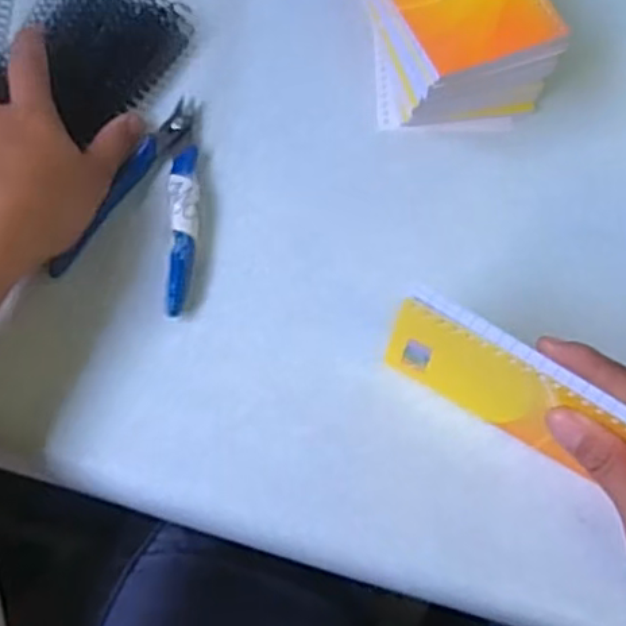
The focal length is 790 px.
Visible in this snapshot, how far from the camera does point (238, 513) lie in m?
0.384

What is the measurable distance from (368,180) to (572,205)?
115 millimetres

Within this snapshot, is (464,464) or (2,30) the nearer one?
(464,464)

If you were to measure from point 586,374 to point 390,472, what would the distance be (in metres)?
0.109

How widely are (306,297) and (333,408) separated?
0.058m

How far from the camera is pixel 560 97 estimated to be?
0.458 meters

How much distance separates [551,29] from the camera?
15.33 inches

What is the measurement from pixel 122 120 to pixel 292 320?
0.143 m

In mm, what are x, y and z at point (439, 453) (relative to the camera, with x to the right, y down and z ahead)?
(59, 62, 381)

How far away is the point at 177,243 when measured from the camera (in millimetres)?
407

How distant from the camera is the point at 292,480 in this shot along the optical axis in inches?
15.13

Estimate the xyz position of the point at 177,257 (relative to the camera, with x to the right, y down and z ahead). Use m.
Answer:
(-0.068, -0.030, 0.406)

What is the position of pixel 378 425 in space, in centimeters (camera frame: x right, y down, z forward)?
(3.1, 5.0, 38.6)

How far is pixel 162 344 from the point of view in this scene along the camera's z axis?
1.317 ft

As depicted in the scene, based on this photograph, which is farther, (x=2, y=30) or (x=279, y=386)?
(x=2, y=30)

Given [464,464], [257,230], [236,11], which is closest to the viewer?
[464,464]

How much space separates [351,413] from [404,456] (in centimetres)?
3.1

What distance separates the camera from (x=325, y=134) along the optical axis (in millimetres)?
450

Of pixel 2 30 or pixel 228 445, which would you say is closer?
pixel 228 445

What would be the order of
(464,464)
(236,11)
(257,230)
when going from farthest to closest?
(236,11) > (257,230) > (464,464)

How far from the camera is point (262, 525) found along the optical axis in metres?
0.382

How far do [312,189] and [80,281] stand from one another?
0.130 metres

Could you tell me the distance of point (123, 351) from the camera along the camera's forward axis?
1.312ft
